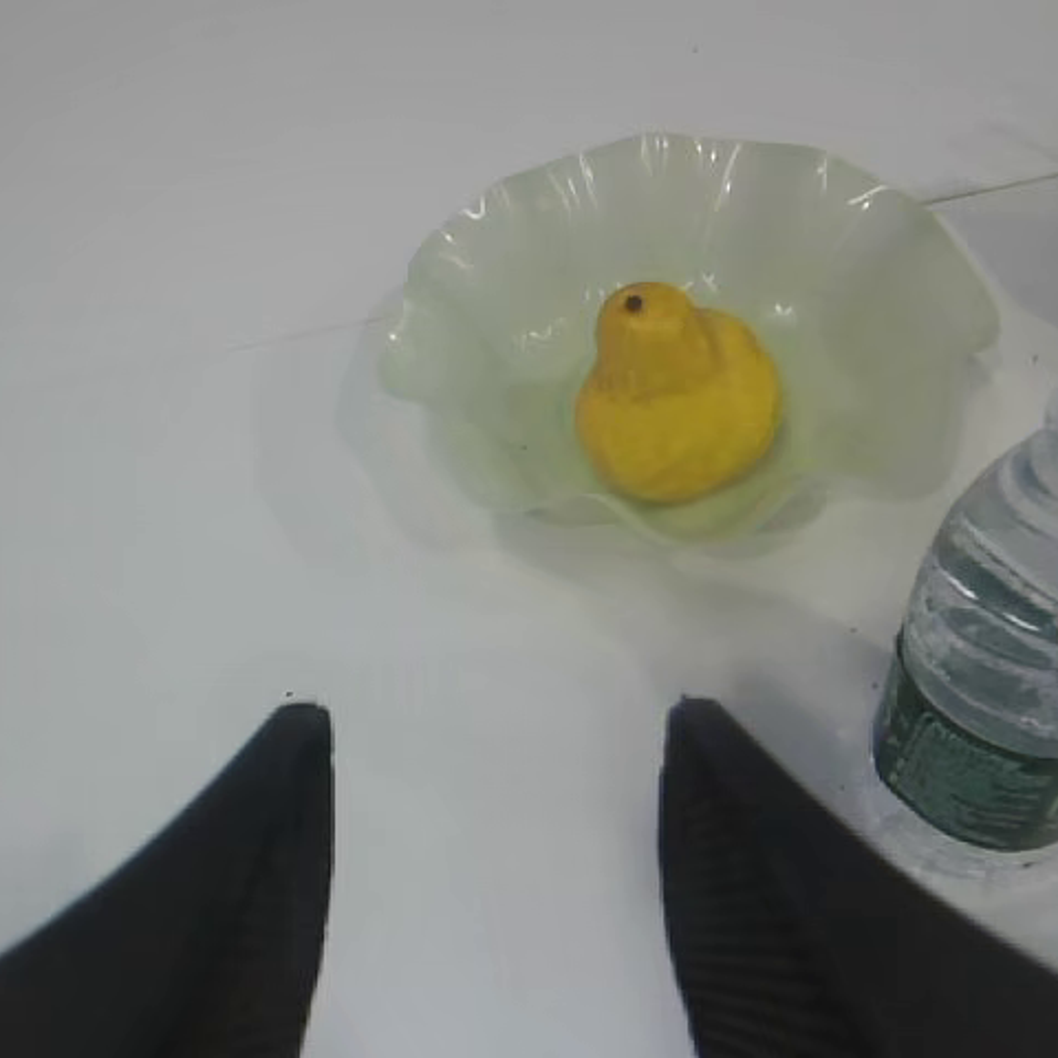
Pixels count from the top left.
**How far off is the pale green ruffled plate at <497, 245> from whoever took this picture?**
Looks like 45.8 cm.

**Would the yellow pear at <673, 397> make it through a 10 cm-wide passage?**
Yes.

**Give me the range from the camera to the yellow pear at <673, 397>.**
I'd estimate 37.0 cm.

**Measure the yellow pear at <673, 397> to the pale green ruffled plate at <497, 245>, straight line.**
12.8 cm

